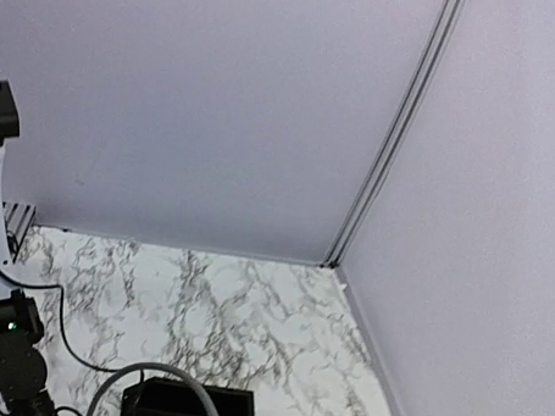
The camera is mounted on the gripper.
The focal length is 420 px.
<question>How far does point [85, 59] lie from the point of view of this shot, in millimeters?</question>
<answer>around 690 millimeters</answer>
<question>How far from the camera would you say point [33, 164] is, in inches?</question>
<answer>around 30.4 inches</answer>
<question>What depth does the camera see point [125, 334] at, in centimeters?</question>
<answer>around 64.2 centimeters</answer>
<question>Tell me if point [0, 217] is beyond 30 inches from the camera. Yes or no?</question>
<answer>no</answer>
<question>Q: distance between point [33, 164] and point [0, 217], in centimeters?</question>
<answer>around 46.7 centimeters</answer>
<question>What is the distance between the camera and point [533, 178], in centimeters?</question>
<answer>around 55.7 centimeters</answer>
